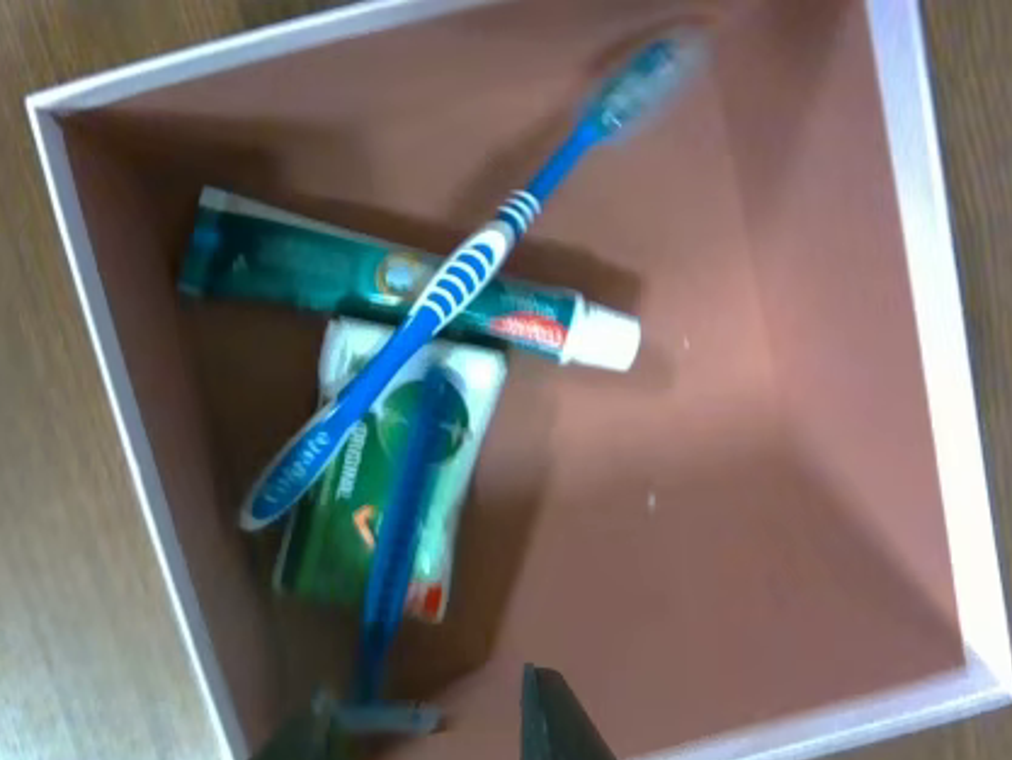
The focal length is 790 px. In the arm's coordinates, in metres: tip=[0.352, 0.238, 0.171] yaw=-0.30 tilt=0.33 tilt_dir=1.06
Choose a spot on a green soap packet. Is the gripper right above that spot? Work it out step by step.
Green soap packet: pixel (336, 520)
Where the gripper would land: (368, 495)
Gap right in the image ≈ -0.010 m
Gap up in the image ≈ -0.007 m
Image right, in the arm's axes = (cos(yaw), sin(yaw)) = (cos(-0.30), sin(-0.30)) = (0.955, -0.296)
Image up, in the arm's axes = (-sin(yaw), cos(yaw)) = (0.296, 0.955)
Move = gap right × image right + gap up × image up = -0.010 × (0.955, -0.296) + (-0.007) × (0.296, 0.955) = (-0.012, -0.004) m
New position = tip + move = (0.352, 0.238) + (-0.012, -0.004) = (0.340, 0.234) m
Distance to move = √((-0.012)² + (-0.004)²) = 0.013 m
Lined up (within 0.02 m)? 0.013 < 0.02, so yes
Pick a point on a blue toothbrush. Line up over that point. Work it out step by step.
Blue toothbrush: pixel (654, 76)
Where the gripper would land: (368, 495)
Gap right in the image ≈ 0.095 m
Gap up in the image ≈ 0.135 m
Image right, in the arm's axes = (cos(yaw), sin(yaw)) = (cos(-0.30), sin(-0.30)) = (0.955, -0.296)
Image up, in the arm's axes = (-sin(yaw), cos(yaw)) = (0.296, 0.955)
Move = gap right × image right + gap up × image up = 0.095 × (0.955, -0.296) + 0.135 × (0.296, 0.955) = (0.131, 0.101) m
New position = tip + move = (0.352, 0.238) + (0.131, 0.101) = (0.483, 0.339) m
Distance to move = √(0.131² + 0.101²) = 0.165 m
Already lined up (within 0.02 m)? 0.165 ≥ 0.02, so no
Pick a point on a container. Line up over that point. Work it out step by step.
Container: pixel (729, 557)
Where the gripper would land: (368, 495)
Gap right in the image ≈ 0.129 m
Gap up in the image ≈ -0.029 m
Image right, in the arm's axes = (cos(yaw), sin(yaw)) = (cos(-0.30), sin(-0.30)) = (0.955, -0.296)
Image up, in the arm's axes = (-sin(yaw), cos(yaw)) = (0.296, 0.955)
Move = gap right × image right + gap up × image up = 0.129 × (0.955, -0.296) + (-0.029) × (0.296, 0.955) = (0.115, -0.066) m
New position = tip + move = (0.352, 0.238) + (0.115, -0.066) = (0.467, 0.172) m
Distance to move = √(0.115² + (-0.066)²) = 0.133 m
Already lined up (within 0.02 m)? 0.133 ≥ 0.02, so no
